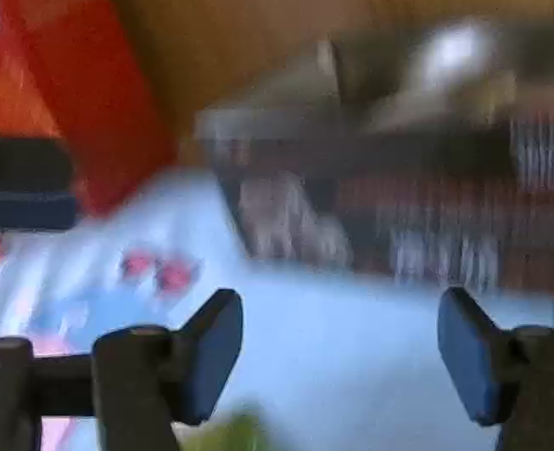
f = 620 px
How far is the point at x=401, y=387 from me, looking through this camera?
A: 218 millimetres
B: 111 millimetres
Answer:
A: 218 millimetres
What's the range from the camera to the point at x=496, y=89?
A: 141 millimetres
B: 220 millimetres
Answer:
B: 220 millimetres
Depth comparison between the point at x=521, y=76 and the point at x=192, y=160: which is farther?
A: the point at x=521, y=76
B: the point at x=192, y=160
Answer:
B: the point at x=192, y=160
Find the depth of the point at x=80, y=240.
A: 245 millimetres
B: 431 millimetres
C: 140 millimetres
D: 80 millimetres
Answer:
B: 431 millimetres
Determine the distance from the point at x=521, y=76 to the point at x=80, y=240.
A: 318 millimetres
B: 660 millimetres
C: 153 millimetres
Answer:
A: 318 millimetres
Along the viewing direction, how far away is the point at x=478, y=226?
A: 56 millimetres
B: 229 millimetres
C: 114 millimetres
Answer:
B: 229 millimetres
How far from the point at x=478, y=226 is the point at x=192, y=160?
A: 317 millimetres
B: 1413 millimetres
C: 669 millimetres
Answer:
A: 317 millimetres
